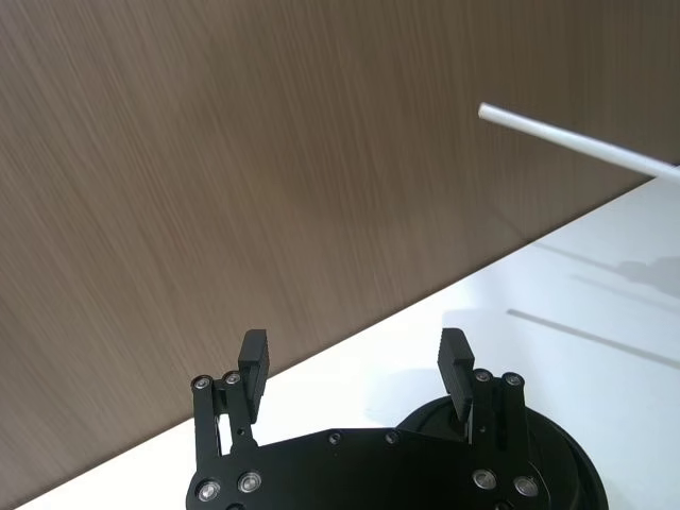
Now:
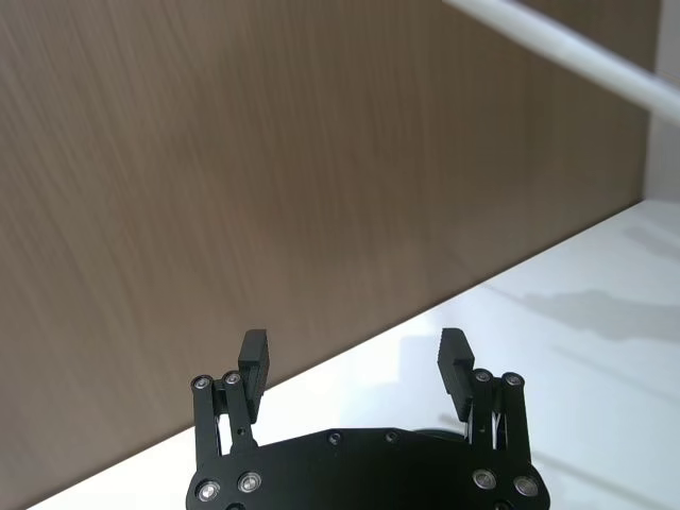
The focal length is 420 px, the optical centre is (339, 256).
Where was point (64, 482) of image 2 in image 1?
[114, 450]
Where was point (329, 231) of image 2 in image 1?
[359, 195]
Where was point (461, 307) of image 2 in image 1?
[504, 271]
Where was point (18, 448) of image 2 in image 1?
[69, 418]
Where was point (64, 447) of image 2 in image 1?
[110, 418]
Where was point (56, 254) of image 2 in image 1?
[85, 230]
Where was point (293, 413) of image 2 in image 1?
[330, 384]
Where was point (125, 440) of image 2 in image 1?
[167, 411]
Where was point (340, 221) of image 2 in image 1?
[370, 184]
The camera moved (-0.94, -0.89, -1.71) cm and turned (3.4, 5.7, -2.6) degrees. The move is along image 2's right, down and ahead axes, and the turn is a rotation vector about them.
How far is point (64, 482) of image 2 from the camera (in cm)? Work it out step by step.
Same point in image 1: (114, 450)
Lens distortion: small
Corrected for the turn = (114, 450) rotated by (-3.4, -5.7, 2.6) degrees = (39, 482)
Disparity in x = 39 - 64 = -25 px
Pixels from centre = 39 - 339 = -300 px
Depth = (focal length * move right - pixels from centre * move ahead) / disparity = (420 * (-0.94) - (-300) * (-1.71)) / (-25) = (-394.8 - 513) / (-25) = -907.8 / (-25) = 36.3 cm
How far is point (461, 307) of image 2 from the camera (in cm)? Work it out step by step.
Same point in image 1: (504, 271)
Lens distortion: small
Corrected for the turn = (504, 271) rotated by (-3.4, -5.7, 2.6) degrees = (457, 301)
Disparity in y = 301 - 307 = -6 px, too small to triangulate
Depth ≈ 50.3 cm
